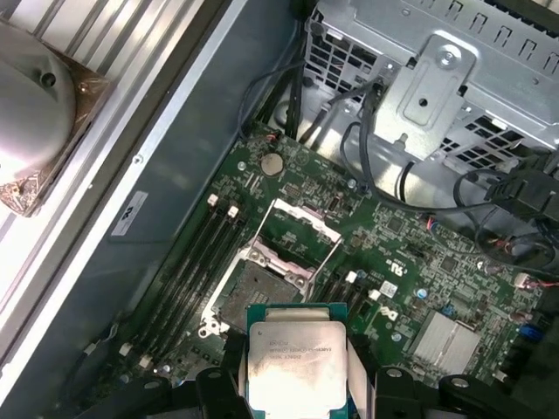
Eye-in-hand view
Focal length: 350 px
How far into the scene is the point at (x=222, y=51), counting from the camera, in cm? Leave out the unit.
18.1
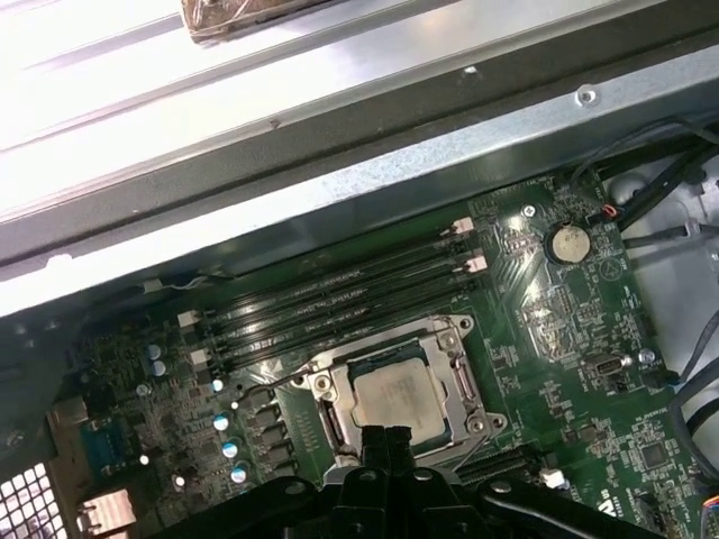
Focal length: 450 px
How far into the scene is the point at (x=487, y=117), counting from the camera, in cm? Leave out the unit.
9.3
